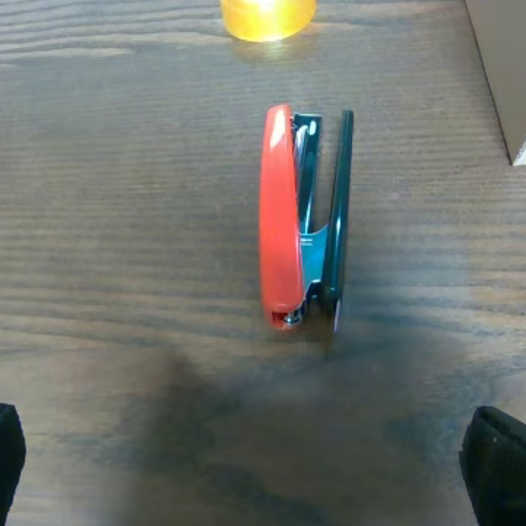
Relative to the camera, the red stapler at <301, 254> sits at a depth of 17.7 centimetres.
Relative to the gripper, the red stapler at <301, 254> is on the right.
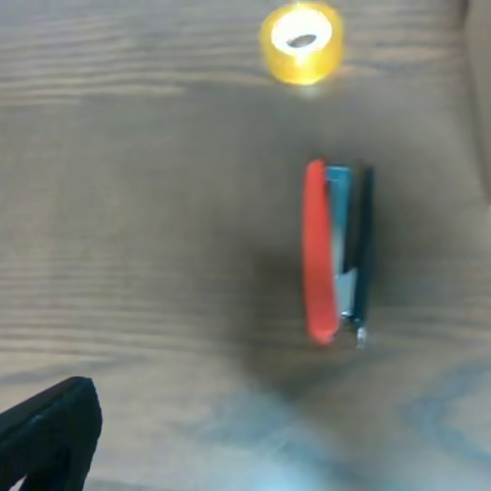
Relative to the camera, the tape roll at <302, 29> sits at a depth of 29.4 centimetres.
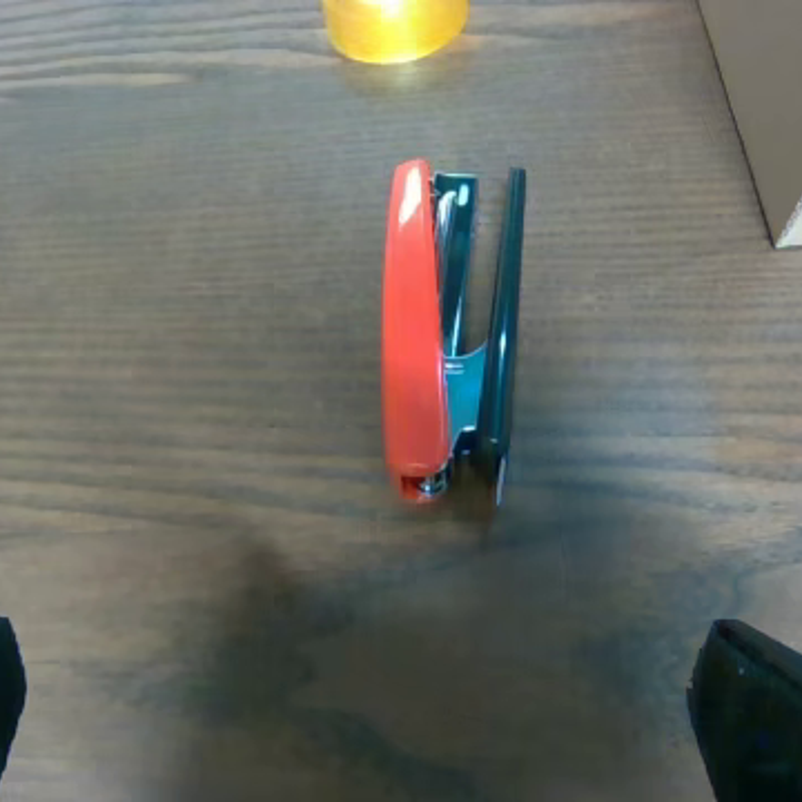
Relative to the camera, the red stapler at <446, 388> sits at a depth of 17.7 centimetres.
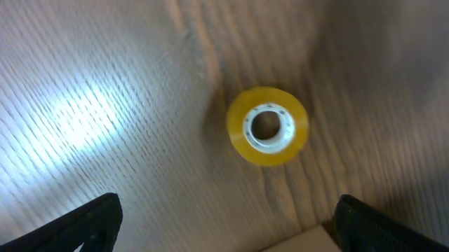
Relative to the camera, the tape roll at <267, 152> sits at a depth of 16.0 centimetres.
